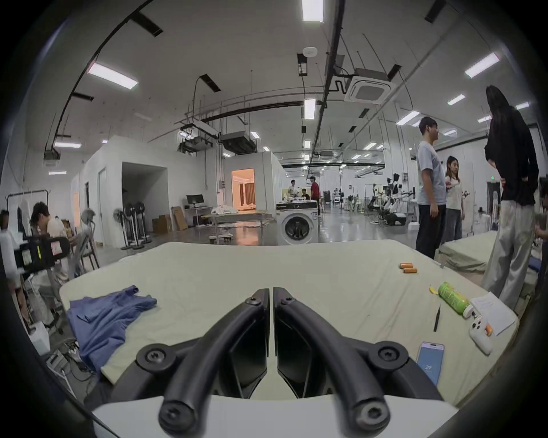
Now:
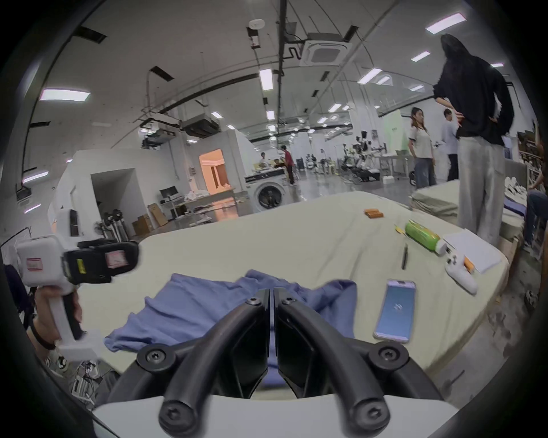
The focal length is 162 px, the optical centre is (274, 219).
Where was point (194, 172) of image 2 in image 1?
[223, 186]
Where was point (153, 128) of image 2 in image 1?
[192, 134]
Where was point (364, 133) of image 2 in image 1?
[396, 175]
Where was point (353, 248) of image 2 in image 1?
[389, 305]
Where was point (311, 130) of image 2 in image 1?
[342, 165]
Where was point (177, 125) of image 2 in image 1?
[216, 137]
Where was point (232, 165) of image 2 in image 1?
[261, 186]
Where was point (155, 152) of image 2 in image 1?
[190, 158]
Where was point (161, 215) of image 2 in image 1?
[183, 219]
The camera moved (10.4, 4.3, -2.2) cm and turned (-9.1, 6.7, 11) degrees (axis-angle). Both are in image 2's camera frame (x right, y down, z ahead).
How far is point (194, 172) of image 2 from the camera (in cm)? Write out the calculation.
Match in image 1: (223, 186)
Lens distortion: too large to triangulate
Estimated depth ≈ 676.0 cm
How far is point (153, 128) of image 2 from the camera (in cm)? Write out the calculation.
Match in image 1: (192, 134)
Lens distortion: too large to triangulate
Estimated depth ≈ 446.6 cm
